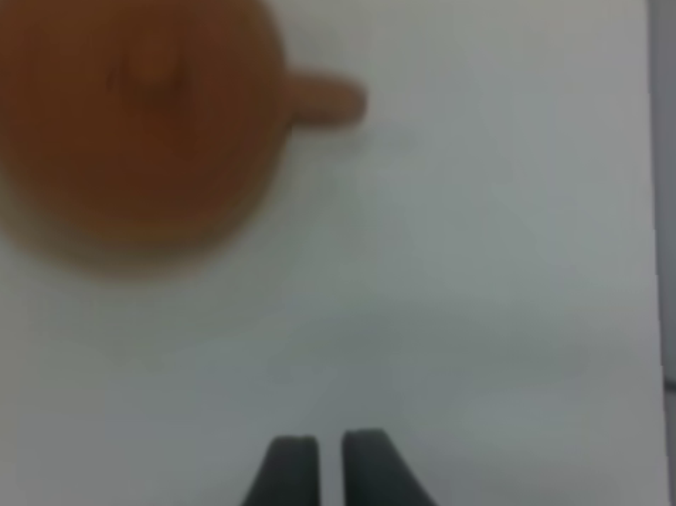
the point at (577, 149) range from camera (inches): 14.1
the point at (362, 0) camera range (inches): 12.6
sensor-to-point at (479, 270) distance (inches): 13.3
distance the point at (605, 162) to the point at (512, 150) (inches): 1.8
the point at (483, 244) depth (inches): 13.3
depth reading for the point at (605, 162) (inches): 14.3
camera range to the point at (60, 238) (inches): 10.9
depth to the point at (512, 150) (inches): 13.5
